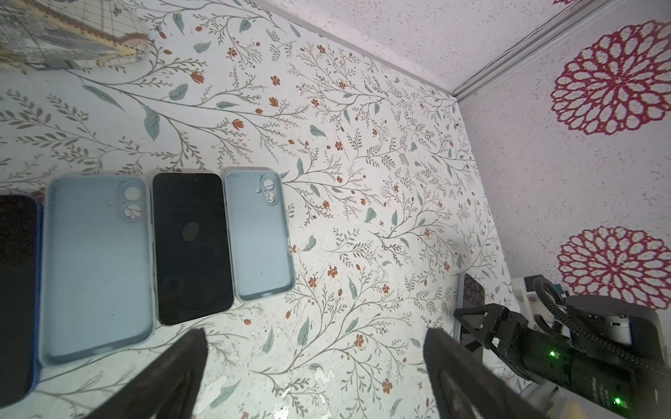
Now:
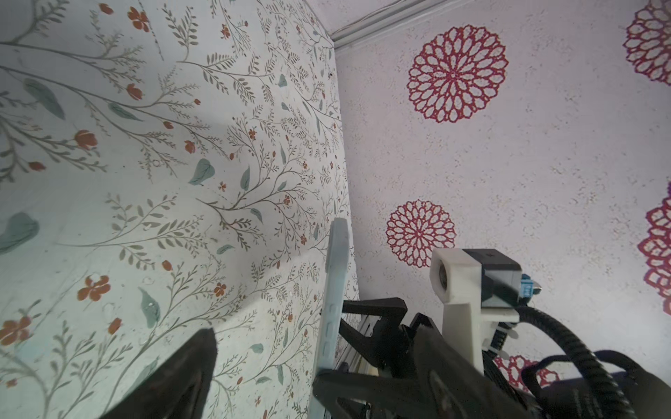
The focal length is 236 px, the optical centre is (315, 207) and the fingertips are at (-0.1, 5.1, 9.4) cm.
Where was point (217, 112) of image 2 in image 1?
[374, 179]
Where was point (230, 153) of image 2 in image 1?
[384, 202]
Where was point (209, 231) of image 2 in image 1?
[376, 250]
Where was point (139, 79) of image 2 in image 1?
[340, 173]
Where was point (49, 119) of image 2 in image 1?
[316, 197]
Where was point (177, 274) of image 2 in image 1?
[362, 273]
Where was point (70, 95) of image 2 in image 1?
[320, 187]
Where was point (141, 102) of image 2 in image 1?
[342, 183]
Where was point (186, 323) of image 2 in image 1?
[369, 303]
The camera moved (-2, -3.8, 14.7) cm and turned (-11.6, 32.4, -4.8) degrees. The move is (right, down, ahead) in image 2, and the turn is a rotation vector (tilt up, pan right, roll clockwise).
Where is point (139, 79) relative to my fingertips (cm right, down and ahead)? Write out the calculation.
In image 1: (340, 173)
Lens distortion: small
With the camera's turn undone = (340, 173) rotated by (11.6, -32.4, 4.8) degrees = (201, 110)
Parallax in x = 201 - 139 = 62 px
Pixels from centre = 201 - 315 = -114 px
Depth = (focal length × move right - pixels from centre × move ahead) / parallax = (236 × (-2) - (-114) × 14.7) / 62 = (-472 - (-1675.8)) / 62 = 1203.8 / 62 = 19.4 cm
Right of the camera ≈ -14.4 cm
Down from the camera ≈ -9.9 cm
From the fingertips = (right, down, depth) - fingertips = (-14.4, -9.9, 19.4) - (-0.1, 5.1, 9.4) = (-14.3, -15.0, 10.0) cm
Between the fingers? no
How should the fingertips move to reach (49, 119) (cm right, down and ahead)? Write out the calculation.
In image 1: (316, 197)
Lens distortion: small
With the camera's turn undone = (316, 197) rotated by (11.6, -32.4, 4.8) degrees = (167, 134)
Parallax in x = 167 - 49 = 118 px
Pixels from centre = 167 - 315 = -148 px
Depth = (focal length × move right - pixels from centre × move ahead) / parallax = (236 × (-2) - (-148) × 14.7) / 118 = (-472 - (-2175.6)) / 118 = 1703.6 / 118 = 14.4 cm
Right of the camera ≈ -16.3 cm
Down from the camera ≈ -5.1 cm
From the fingertips = (right, down, depth) - fingertips = (-16.3, -5.1, 14.4) - (-0.1, 5.1, 9.4) = (-16.2, -10.2, 5.0) cm
Between the fingers? no
